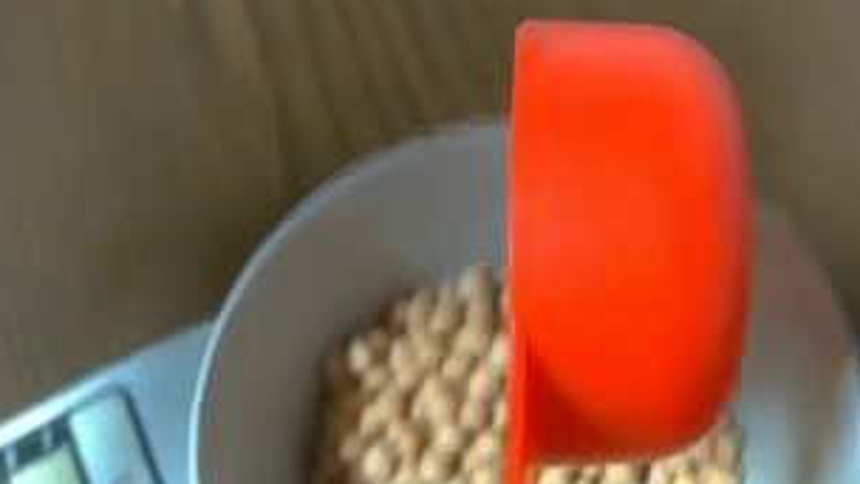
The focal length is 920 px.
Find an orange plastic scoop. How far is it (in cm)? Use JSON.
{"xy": [623, 114], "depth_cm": 10.1}
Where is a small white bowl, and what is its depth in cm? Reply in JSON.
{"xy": [405, 219], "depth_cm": 19.5}
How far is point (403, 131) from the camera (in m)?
0.28
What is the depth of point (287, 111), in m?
0.29
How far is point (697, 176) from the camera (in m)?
0.10
